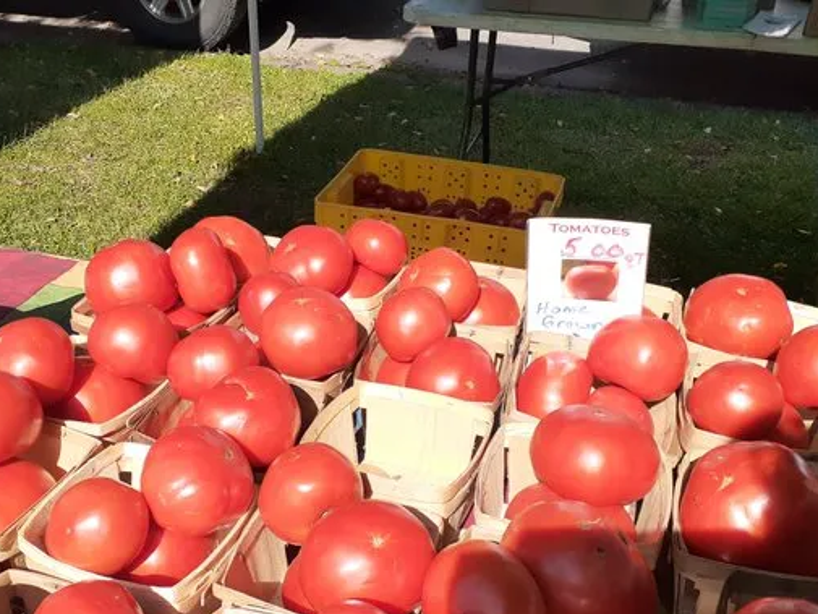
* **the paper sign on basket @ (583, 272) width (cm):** 11.7
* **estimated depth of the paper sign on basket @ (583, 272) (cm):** 102.8
